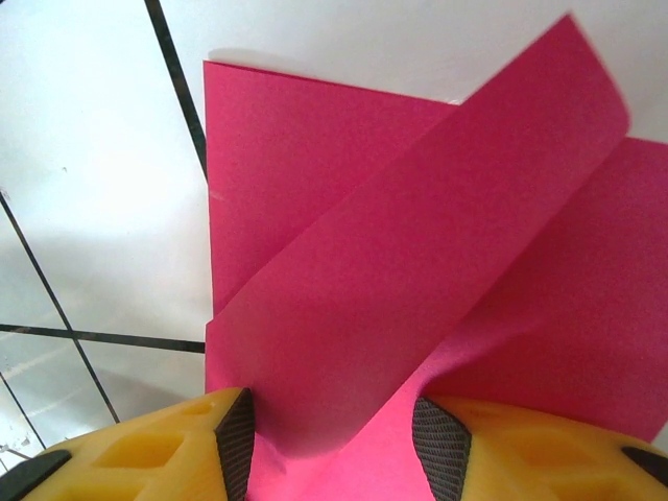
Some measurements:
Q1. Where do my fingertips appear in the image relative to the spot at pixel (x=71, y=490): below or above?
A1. In the image, the fingertips are above the spot at pixel (x=71, y=490).

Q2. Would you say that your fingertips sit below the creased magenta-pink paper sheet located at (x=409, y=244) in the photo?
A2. Yes.

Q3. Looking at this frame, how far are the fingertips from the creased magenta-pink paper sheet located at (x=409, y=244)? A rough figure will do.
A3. That's about 2 inches.

